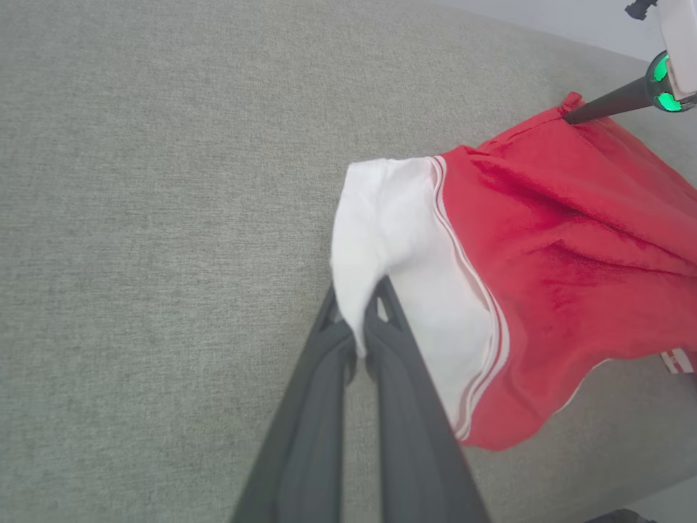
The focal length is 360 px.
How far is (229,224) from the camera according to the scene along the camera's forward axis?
0.677 ft

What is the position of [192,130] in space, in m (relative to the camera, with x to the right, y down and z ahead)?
(-0.098, -0.083, 0.226)

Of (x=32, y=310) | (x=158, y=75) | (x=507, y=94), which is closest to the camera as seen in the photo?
(x=32, y=310)

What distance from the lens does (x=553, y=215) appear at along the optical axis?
258mm

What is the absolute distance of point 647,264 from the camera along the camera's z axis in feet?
0.82

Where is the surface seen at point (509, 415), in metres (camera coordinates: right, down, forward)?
(0.090, 0.087, 0.193)

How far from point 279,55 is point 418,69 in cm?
12.1

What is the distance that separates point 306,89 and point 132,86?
0.375 ft

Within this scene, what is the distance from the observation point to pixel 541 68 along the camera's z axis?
14.39 inches

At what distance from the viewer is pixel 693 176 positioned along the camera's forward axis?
34.7 cm

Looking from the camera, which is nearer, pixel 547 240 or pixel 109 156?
pixel 109 156

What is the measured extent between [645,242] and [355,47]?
0.28m

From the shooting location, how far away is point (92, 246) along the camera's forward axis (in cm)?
18.7

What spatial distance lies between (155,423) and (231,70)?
229mm

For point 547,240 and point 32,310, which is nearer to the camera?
point 32,310

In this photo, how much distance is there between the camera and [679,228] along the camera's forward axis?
25.2 centimetres

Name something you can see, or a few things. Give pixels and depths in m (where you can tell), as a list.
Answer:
- garment [588, 248]: 0.243 m
- white sleeve [390, 239]

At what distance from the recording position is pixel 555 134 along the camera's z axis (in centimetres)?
29.7
